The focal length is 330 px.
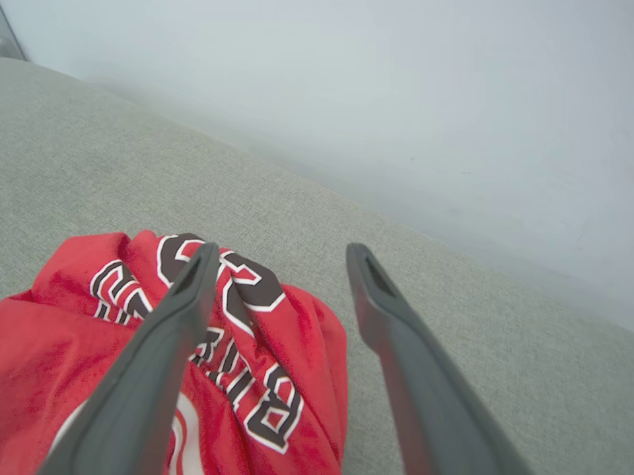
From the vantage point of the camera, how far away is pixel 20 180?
0.268m

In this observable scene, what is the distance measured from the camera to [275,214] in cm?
31.0

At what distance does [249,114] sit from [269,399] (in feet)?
1.551

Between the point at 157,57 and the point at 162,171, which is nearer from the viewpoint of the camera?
the point at 162,171

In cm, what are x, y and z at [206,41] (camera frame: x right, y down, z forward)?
(-16.9, -30.2, 46.9)

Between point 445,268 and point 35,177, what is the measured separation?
40.1 cm

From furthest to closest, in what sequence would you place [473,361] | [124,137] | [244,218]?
[124,137]
[244,218]
[473,361]

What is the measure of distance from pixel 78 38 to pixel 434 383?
83.4 cm

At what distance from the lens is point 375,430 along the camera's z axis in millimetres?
206

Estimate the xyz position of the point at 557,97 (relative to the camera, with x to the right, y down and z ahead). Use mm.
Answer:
(251, -147, 355)

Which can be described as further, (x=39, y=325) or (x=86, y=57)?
(x=86, y=57)

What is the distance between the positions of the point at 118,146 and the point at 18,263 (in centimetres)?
16.5

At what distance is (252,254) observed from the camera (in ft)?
0.886

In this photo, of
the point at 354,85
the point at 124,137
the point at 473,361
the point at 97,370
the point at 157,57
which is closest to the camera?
the point at 97,370

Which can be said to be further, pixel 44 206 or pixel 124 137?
pixel 124 137

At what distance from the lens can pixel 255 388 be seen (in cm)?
17.0

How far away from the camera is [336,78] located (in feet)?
1.419

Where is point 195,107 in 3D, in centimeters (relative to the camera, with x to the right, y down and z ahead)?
(-22.3, -24.0, 56.7)

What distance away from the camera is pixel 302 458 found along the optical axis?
16.0cm

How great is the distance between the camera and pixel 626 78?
0.322 metres

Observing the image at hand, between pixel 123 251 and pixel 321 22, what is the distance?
14.38 inches

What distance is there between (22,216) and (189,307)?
0.282 m

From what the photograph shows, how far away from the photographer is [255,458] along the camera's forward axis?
0.515 ft
